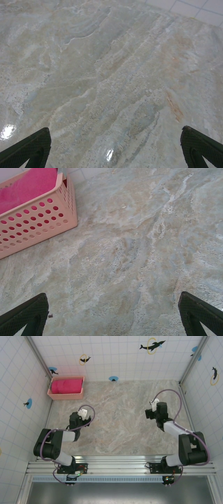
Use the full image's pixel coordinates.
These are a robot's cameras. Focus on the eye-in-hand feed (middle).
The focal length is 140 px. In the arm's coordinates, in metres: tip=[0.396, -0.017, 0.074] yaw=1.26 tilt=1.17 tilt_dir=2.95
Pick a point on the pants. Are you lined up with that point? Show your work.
Pants: pixel (29, 186)
Going straight down, the gripper lands at: (131, 321)
Error right in the picture ≈ -0.172 m
Error up in the picture ≈ 0.250 m
Picture right, in the arm's axes = (cos(yaw), sin(yaw)) = (cos(1.26), sin(1.26)) = (0.306, 0.952)
Picture up, in the arm's axes = (-sin(yaw), cos(yaw)) = (-0.952, 0.306)
Move = error right · picture right + error up · picture up = -0.172 · (0.306, 0.952) + 0.250 · (-0.952, 0.306) = (-0.291, -0.087) m
New position = tip + move = (0.396, -0.017) + (-0.291, -0.087) = (0.105, -0.104) m
Distance to move = √((-0.291)² + (-0.087)²) = 0.304 m
Lined up (within 0.02 m)? 0.304 ≥ 0.02, so no
